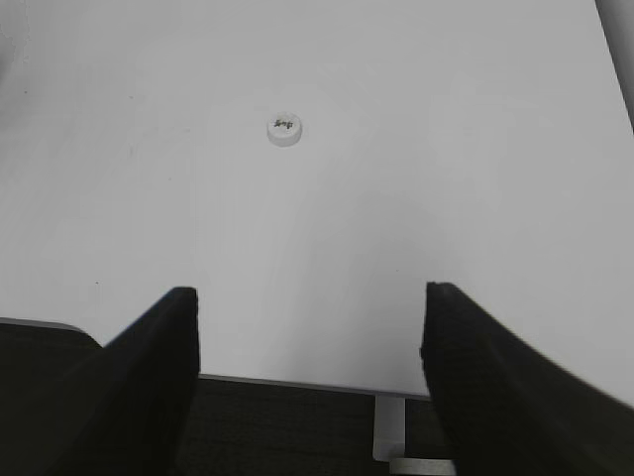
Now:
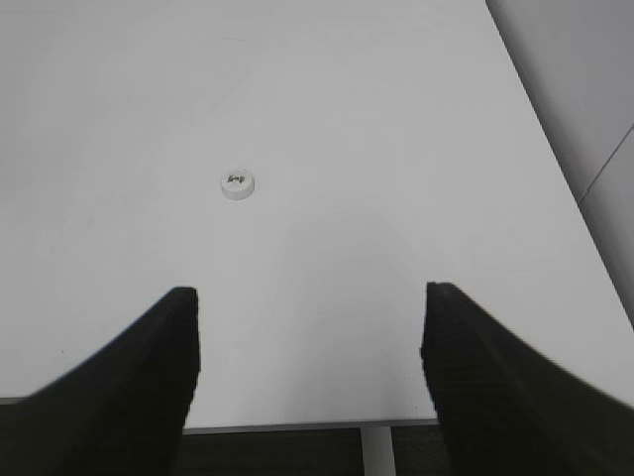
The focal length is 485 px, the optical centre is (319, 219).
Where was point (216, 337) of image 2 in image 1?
[247, 287]
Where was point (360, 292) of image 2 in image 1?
[399, 259]
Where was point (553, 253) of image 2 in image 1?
[615, 243]
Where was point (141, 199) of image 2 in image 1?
[184, 135]
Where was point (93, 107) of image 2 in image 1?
[144, 30]
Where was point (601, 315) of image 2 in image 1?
out of view
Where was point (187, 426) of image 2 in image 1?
[211, 372]
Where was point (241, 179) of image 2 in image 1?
[288, 125]
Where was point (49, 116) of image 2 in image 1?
[98, 36]
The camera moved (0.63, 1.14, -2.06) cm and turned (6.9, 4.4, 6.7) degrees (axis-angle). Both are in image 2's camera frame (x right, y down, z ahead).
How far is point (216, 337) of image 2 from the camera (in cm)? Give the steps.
In image 1: (247, 287)
Lens distortion: small
With the camera's turn undone = (247, 287) rotated by (-6.9, -4.4, -6.7) degrees = (218, 360)
Shift in y = 360 - 337 = 23 px
Pixels from centre = 360 - 219 = 141 px
Depth = (focal length · move down - pixels from centre · move ahead) / shift = (485 · 1.14 - 141 · (-2.06)) / 23 = (552.9 - (-290.46)) / 23 = 843.36 / 23 = 36.7 cm
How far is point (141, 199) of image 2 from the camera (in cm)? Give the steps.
In image 1: (184, 135)
Lens distortion: small
With the camera's turn undone = (184, 135) rotated by (-6.9, -4.4, -6.7) degrees = (139, 211)
Shift in y = 211 - 199 = 12 px
Pixels from centre = 211 - 219 = -8 px
Depth = (focal length · move down - pixels from centre · move ahead) / shift = (485 · 1.14 - (-8) · (-2.06)) / 12 = (552.9 - 16.48) / 12 = 536.42 / 12 = 44.7 cm
